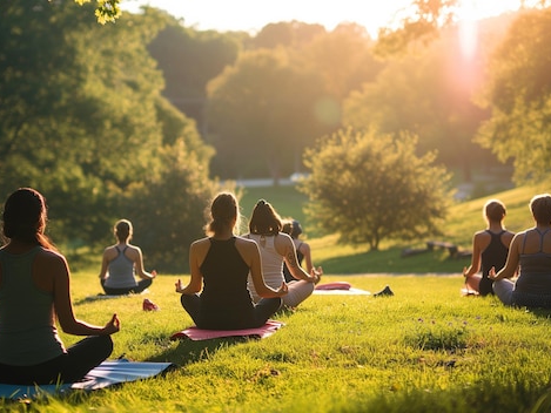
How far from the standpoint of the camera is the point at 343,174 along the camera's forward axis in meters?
37.8

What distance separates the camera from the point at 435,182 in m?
37.6

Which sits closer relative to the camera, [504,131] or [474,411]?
[474,411]

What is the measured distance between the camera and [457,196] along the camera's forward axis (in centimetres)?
6442

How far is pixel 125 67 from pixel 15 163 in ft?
27.4

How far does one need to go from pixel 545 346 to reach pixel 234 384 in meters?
3.08

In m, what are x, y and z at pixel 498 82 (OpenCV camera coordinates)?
(7.21, -4.00, 27.43)

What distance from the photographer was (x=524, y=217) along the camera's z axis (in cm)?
3857

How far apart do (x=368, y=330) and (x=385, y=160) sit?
93.5 feet

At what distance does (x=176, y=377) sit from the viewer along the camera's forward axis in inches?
276

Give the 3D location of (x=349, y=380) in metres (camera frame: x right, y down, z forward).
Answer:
(0.59, 1.38, 6.72)

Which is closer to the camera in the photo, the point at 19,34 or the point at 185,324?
the point at 185,324

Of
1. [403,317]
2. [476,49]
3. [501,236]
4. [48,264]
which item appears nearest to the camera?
[48,264]

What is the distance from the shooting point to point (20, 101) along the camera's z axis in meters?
36.2

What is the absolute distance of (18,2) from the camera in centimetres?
3606

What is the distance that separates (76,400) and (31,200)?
155 cm

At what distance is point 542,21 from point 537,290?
649 inches

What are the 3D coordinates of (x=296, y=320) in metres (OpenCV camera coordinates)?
(0.25, 1.37, 10.14)

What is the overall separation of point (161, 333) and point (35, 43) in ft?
92.3

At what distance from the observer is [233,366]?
24.0ft

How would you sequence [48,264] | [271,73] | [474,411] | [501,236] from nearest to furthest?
[474,411] → [48,264] → [501,236] → [271,73]

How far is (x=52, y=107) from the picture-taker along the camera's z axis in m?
35.9

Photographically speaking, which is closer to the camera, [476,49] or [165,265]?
[165,265]
